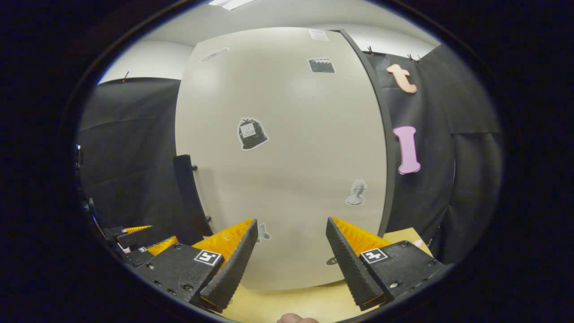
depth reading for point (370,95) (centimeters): 20.5
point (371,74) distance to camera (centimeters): 19.8
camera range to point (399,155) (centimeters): 61.3
